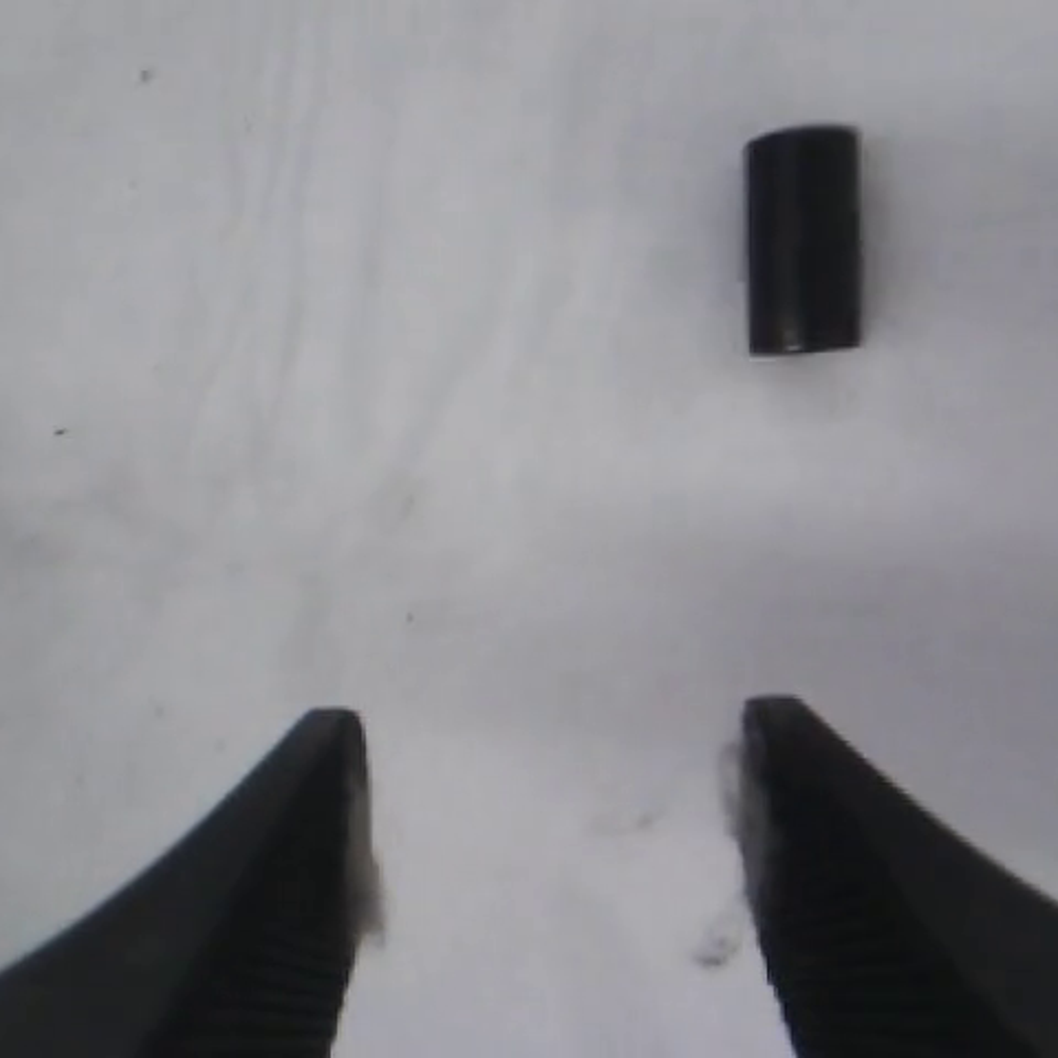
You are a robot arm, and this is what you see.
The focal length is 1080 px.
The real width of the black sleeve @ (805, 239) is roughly 0.7 inches.
